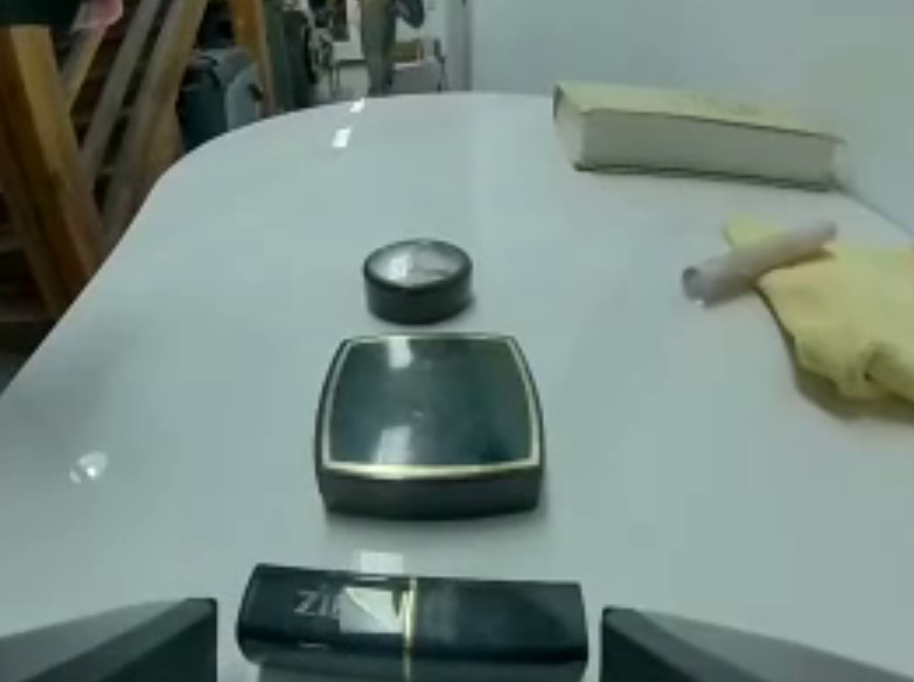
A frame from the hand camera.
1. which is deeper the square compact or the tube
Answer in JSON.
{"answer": "square compact"}
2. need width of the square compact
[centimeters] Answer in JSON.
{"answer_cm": 6.5}
